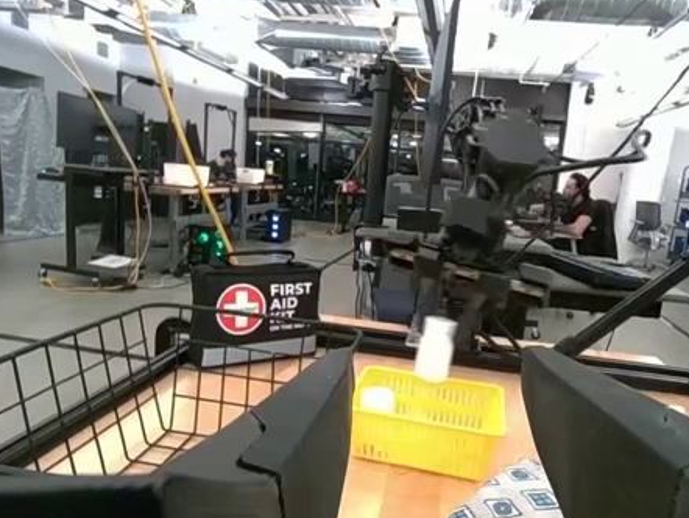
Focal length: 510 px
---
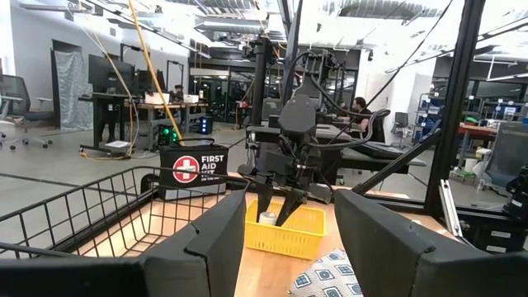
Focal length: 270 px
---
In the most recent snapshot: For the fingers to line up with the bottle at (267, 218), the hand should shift 0.9 centimeters left.
